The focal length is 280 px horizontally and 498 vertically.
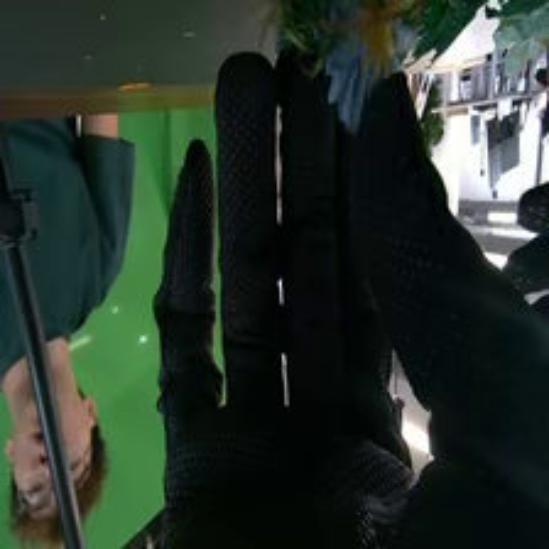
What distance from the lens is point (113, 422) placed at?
124.8 cm

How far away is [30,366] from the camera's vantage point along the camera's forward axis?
0.304 m

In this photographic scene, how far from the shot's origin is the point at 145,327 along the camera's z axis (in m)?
1.262

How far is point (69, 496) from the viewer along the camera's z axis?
33.8cm

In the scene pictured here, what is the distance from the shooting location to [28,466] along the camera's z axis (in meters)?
0.546

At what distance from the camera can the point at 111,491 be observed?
4.238ft

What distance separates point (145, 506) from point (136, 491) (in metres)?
0.082

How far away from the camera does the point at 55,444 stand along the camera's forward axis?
0.324 m

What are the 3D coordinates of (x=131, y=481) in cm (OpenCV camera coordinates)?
(-71.4, 57.5, 134.4)

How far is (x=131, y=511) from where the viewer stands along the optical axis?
136.6cm

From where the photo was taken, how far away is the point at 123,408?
4.157ft

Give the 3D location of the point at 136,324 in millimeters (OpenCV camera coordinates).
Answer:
(-630, 131, 1230)

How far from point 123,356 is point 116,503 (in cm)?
43.3

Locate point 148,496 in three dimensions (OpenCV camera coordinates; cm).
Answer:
(-66.4, 64.9, 141.7)
